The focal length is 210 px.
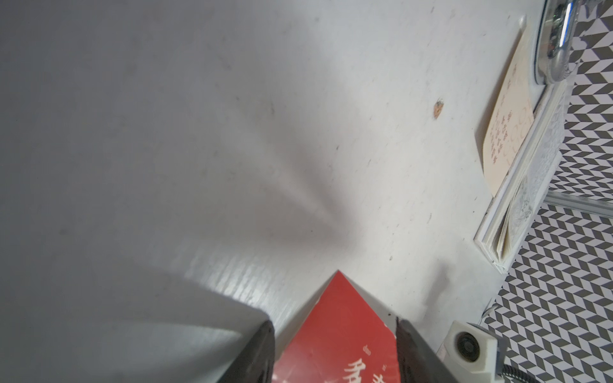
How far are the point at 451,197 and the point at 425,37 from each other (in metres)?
0.131

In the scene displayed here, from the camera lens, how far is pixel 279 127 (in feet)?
0.234

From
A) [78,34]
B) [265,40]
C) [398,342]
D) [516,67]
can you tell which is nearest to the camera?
[78,34]

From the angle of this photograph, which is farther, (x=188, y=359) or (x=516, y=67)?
(x=516, y=67)

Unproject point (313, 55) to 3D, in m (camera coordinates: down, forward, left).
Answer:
(-0.043, 0.071, 0.000)

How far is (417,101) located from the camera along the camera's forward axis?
0.116 metres

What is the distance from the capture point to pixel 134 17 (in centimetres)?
4.4

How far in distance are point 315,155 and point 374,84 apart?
0.133 ft

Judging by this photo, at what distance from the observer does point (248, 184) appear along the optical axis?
0.230ft

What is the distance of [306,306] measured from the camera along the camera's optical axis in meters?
0.106

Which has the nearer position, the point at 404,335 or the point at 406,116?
the point at 404,335

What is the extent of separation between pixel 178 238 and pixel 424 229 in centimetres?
17.0

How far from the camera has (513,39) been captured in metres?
0.182

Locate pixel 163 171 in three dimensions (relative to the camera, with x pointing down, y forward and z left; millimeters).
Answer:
(-5, 54, 38)

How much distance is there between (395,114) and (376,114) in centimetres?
1.5

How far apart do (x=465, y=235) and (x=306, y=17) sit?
285 millimetres

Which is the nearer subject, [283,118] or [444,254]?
[283,118]

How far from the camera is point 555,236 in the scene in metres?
0.692

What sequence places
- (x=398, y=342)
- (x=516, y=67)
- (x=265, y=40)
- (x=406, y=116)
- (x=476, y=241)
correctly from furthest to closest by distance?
(x=476, y=241), (x=516, y=67), (x=406, y=116), (x=398, y=342), (x=265, y=40)

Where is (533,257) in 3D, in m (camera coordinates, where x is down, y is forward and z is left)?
(0.192, 0.696, -0.715)

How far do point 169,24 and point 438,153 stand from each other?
0.157 meters

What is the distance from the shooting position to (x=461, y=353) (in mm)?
190

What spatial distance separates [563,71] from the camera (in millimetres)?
237
